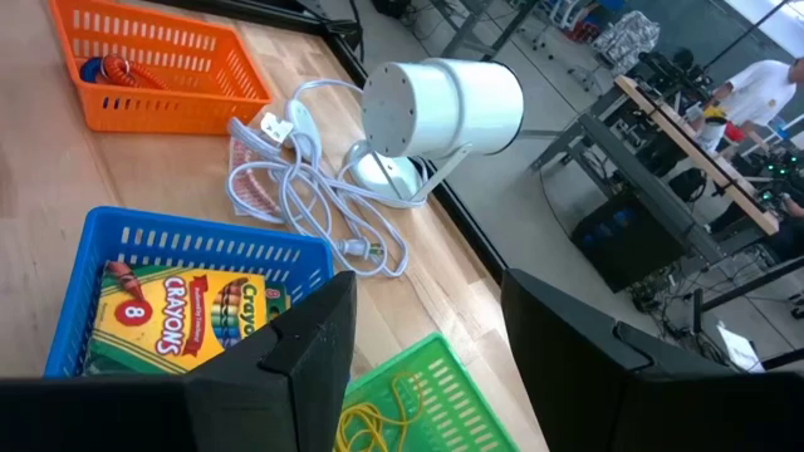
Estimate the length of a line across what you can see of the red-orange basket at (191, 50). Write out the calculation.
Actual span: about 15.0 cm
Edges: (66, 64), (255, 70)
Span in the image = sqrt((255 - 66)^2 + (70 - 64)^2) = 189 px
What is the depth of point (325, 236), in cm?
37.0
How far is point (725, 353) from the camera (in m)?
2.71
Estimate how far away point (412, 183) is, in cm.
51.0
